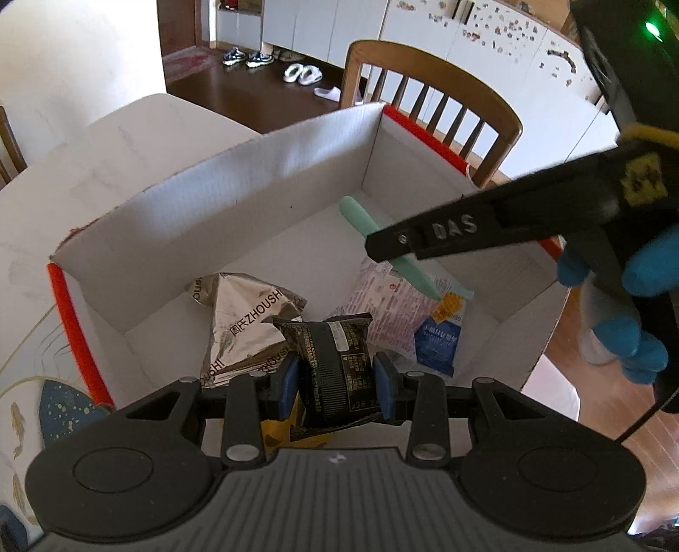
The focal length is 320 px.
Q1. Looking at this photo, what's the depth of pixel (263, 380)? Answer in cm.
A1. Maybe 10.0 cm.

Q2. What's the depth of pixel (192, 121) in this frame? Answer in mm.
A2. 362 mm, roughly.

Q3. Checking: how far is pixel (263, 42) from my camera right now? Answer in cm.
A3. Somewhere near 187.6 cm.

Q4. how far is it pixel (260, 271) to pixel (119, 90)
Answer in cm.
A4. I get 109.7 cm.

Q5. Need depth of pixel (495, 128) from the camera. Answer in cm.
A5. 56.8 cm.

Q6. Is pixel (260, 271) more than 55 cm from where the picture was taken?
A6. no

